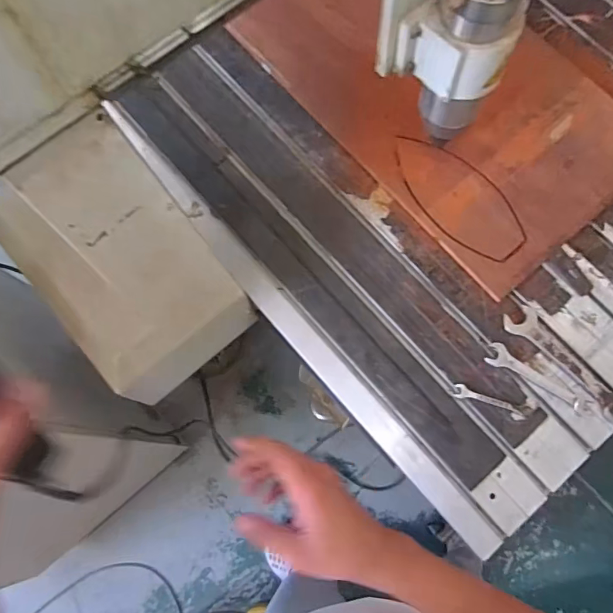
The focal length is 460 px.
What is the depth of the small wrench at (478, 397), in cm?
76.6
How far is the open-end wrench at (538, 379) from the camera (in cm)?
77.3
